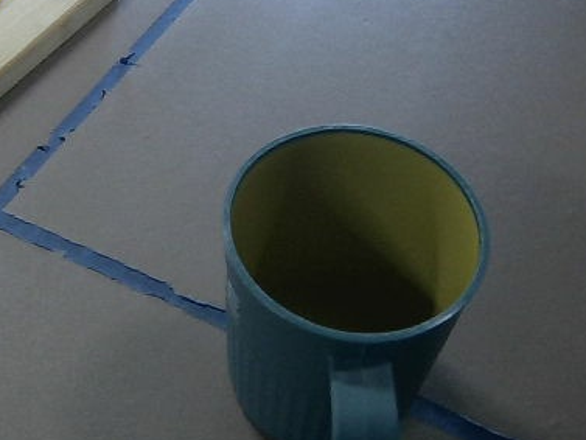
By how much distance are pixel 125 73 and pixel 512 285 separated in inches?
9.20

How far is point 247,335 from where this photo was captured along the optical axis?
0.765ft

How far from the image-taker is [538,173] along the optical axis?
37.8 centimetres

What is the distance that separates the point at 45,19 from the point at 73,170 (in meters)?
0.11

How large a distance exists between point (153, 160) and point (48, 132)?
59mm

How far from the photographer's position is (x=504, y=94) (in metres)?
0.42

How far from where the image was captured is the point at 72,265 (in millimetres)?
321

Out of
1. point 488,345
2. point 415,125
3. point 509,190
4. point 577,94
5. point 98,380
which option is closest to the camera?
point 98,380

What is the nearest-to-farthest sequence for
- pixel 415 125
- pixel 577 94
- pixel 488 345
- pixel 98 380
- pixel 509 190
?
pixel 98 380, pixel 488 345, pixel 509 190, pixel 415 125, pixel 577 94

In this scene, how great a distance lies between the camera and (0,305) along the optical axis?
0.30m

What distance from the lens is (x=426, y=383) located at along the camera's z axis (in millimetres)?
300

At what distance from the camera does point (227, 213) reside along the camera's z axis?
0.23 m

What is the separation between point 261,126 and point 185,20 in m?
0.10

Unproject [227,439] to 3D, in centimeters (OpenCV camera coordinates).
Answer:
(-2.5, 8.3, 27.9)

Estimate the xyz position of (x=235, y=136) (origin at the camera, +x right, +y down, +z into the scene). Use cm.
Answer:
(-3.0, -4.4, 37.9)

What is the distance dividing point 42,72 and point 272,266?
0.20 m

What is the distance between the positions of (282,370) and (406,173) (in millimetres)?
82

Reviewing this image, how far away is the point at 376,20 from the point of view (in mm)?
451

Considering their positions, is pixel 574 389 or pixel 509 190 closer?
pixel 574 389

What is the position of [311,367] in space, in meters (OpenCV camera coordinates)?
(0.005, 0.044, 0.219)

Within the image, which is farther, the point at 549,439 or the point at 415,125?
the point at 415,125

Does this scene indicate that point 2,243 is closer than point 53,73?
Yes

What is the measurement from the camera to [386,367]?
210 millimetres
